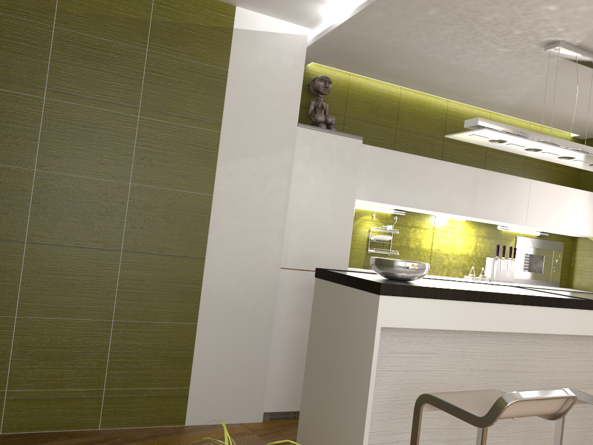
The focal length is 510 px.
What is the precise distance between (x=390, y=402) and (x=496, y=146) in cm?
166

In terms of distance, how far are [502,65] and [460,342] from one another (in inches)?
80.5

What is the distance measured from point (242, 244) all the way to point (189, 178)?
1.85ft

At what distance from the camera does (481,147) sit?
16.0ft

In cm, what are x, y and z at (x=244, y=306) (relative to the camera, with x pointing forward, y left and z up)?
(346, 35, -56)

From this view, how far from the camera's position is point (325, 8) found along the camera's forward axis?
3265 mm

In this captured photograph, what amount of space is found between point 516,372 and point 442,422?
1.86 ft

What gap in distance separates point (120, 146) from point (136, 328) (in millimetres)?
1117

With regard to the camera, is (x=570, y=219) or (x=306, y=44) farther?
(x=570, y=219)

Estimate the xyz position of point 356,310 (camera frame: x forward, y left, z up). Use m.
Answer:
(2.46, -0.29, -0.42)

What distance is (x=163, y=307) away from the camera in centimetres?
323

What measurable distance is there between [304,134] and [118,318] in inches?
67.9

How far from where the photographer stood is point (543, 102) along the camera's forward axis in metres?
4.35

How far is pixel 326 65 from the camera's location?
406cm

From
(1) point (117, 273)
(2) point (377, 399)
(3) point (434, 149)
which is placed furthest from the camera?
(3) point (434, 149)

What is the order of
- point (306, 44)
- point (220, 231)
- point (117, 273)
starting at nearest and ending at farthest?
point (117, 273) → point (220, 231) → point (306, 44)

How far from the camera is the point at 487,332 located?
112 inches

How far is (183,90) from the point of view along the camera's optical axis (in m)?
3.25

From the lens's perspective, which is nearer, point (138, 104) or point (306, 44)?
point (138, 104)

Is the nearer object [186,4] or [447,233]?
[186,4]

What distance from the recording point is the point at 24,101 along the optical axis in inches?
114

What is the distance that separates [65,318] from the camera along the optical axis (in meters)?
3.01

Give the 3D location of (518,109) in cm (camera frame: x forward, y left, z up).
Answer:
(463, -200, 102)
